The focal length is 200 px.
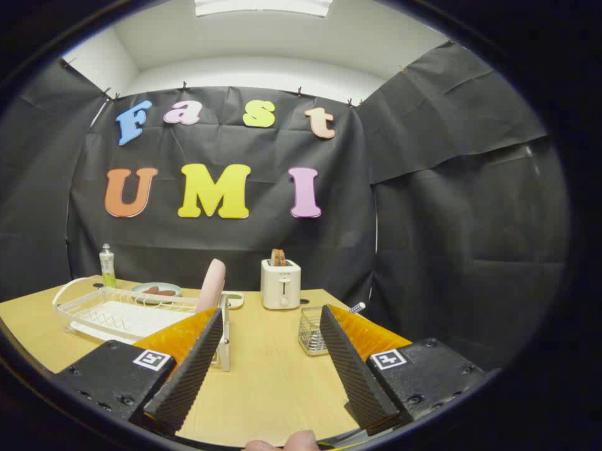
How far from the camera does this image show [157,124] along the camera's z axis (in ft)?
2.664

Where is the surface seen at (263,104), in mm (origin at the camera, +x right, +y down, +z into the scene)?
(-209, -891, 1056)

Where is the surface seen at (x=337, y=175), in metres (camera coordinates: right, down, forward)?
(0.218, -0.339, 1.148)

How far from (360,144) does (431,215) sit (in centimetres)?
73.8

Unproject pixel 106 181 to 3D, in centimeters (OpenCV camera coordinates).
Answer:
(-104.8, -29.5, 68.5)

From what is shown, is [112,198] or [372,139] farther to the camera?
[372,139]

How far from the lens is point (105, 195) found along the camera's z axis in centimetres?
68.2

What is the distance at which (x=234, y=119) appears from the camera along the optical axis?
982 mm

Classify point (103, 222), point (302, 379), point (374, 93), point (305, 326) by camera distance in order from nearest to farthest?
point (302, 379) → point (305, 326) → point (103, 222) → point (374, 93)

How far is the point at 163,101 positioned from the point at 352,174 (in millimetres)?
1355

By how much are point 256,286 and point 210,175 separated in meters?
0.682

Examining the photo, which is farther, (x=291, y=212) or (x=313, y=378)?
(x=291, y=212)

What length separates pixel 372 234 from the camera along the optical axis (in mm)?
1149

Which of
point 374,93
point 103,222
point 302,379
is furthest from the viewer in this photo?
point 374,93

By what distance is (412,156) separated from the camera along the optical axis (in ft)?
2.792

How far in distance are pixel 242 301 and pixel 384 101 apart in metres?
1.457

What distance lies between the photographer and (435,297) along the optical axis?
26.87 inches

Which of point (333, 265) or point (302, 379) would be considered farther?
point (333, 265)

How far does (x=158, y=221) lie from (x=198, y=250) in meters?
0.265

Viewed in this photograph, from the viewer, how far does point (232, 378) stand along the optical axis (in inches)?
8.40

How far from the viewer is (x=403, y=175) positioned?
932 mm

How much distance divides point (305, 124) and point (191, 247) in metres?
1.059

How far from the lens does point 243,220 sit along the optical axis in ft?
3.120
